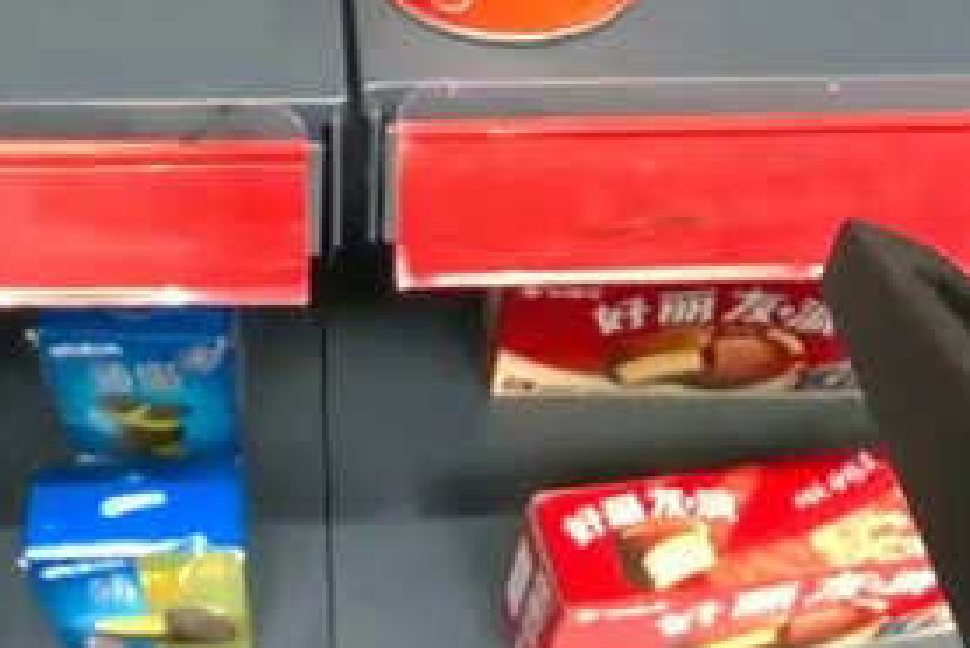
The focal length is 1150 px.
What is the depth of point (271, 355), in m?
0.719
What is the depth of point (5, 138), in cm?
26.3
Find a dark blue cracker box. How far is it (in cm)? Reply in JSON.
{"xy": [134, 534], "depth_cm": 50.9}
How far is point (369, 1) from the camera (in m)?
0.282
